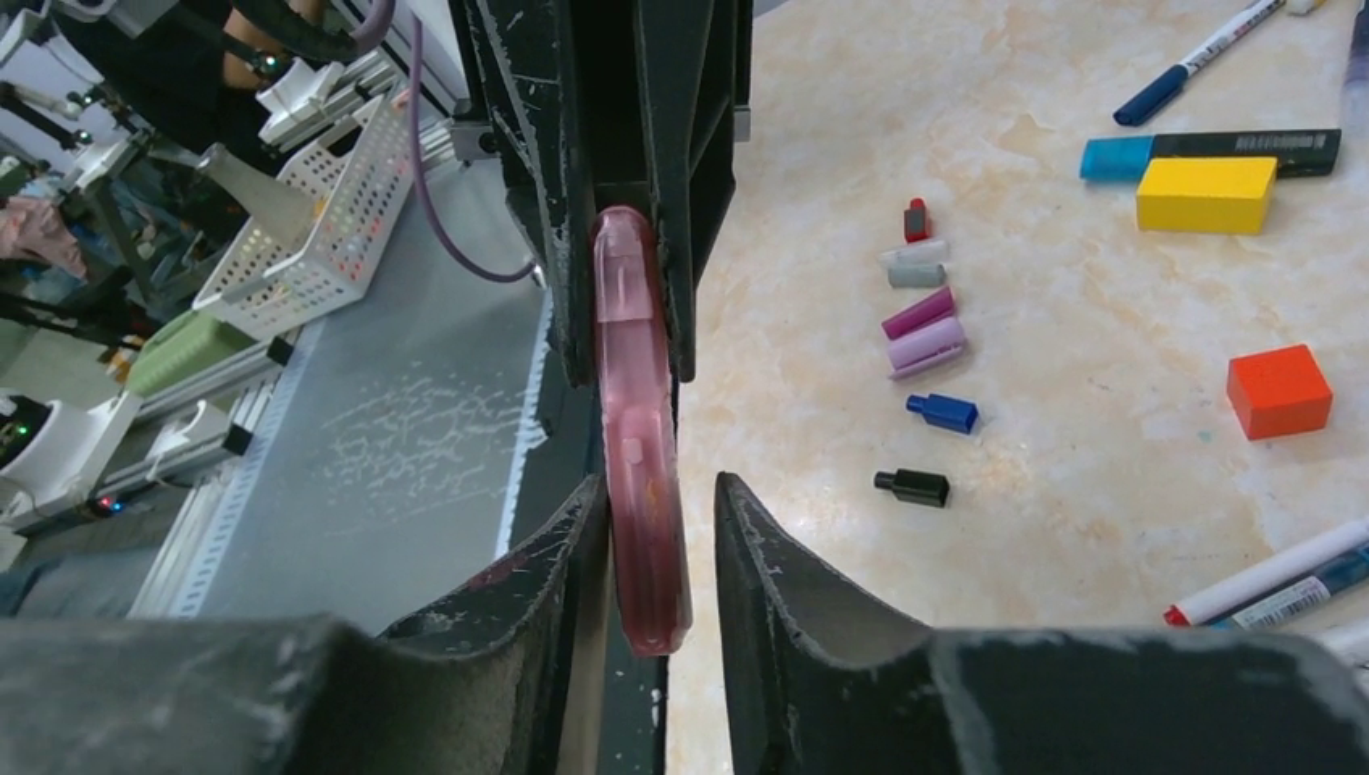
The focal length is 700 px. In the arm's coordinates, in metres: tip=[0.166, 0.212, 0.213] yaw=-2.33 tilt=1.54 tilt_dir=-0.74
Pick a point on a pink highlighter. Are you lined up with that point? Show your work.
Pink highlighter: pixel (653, 601)
Going straight down, the gripper lands at: (900, 711)
Error right in the image ≈ 0.003 m
Error up in the image ≈ -0.029 m (as if seen from straight overhead; perspective puts the point's pixel above the landing spot)
Image right, in the arm's axes = (cos(yaw), sin(yaw)) = (cos(-2.33), sin(-2.33)) = (-0.688, -0.725)
Image up, in the arm's axes = (-sin(yaw), cos(yaw)) = (0.725, -0.688)
Move = error right × image right + error up × image up = 0.003 × (-0.688, -0.725) + (-0.029) × (0.725, -0.688) = (-0.023, 0.018) m
Target = tip + move = (0.166, 0.212) + (-0.023, 0.018) = (0.143, 0.230) m
Length of the move = √((-0.023)² + 0.018²) = 0.029 m
Lined up (within 0.02 m)? 0.029 ≥ 0.02, so no
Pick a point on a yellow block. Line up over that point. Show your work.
Yellow block: pixel (1200, 194)
Going straight down, the gripper lands at: (900, 711)
Error right in the image ≈ 0.188 m
Error up in the image ≈ 0.197 m
Image right, in the arm's axes = (cos(yaw), sin(yaw)) = (cos(-2.33), sin(-2.33)) = (-0.688, -0.725)
Image up, in the arm's axes = (-sin(yaw), cos(yaw)) = (0.725, -0.688)
Move = error right × image right + error up × image up = 0.188 × (-0.688, -0.725) + 0.197 × (0.725, -0.688) = (0.013, -0.272) m
Target = tip + move = (0.166, 0.212) + (0.013, -0.272) = (0.179, -0.060) m
Length of the move = √(0.013² + (-0.272)²) = 0.272 m
Lined up to begin with (within 0.02 m)? 0.272 ≥ 0.02, so no
